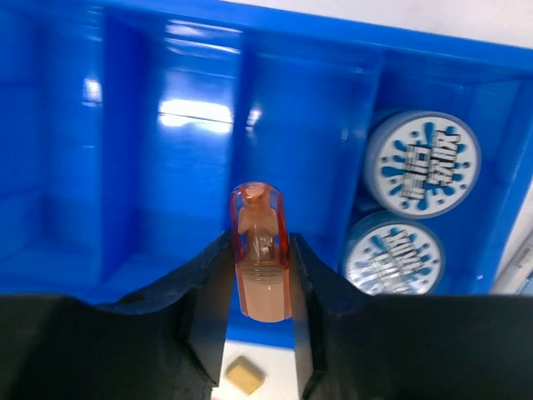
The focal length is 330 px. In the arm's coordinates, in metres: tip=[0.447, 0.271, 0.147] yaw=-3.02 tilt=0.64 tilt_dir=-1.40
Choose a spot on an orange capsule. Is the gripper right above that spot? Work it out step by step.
Orange capsule: at (260, 250)
Spot straight below the gripper: (261, 239)
Error right in the picture: about 0.000 m
Error up in the picture: about 0.000 m
Picture right, in the arm's axes = (cos(yaw), sin(yaw)) = (cos(-3.02), sin(-3.02)) = (-0.993, -0.121)
Picture up, in the arm's axes = (-sin(yaw), cos(yaw)) = (0.121, -0.993)
Move = error right * picture right + error up * picture up = 0.000 * (-0.993, -0.121) + 0.000 * (0.121, -0.993) = (0.000, 0.000) m
Target = tip + move = (0.447, 0.271) + (0.000, 0.000) = (0.447, 0.271) m
Distance to move = sqrt(0.000^2 + 0.000^2) = 0.000 m
Lined up (within 0.02 m)? 0.000 < 0.02, so yes
